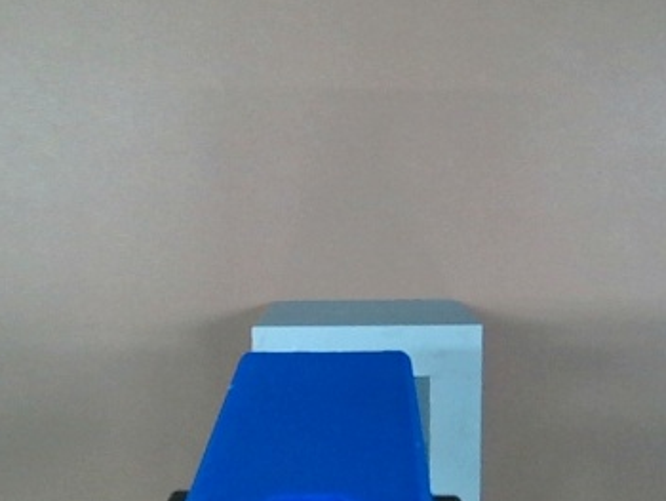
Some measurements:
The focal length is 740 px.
What's the distance to the spot at pixel (552, 263) from the camera position? (in cm) About 36.2 cm.
Please tell me the depth of the spot at pixel (246, 2) as seen from the camera. (in cm) Around 35.7 cm.
Quick check: how far is the spot at pixel (562, 349) from the spot at pixel (299, 56)? (in cm) Close to 19.5 cm.
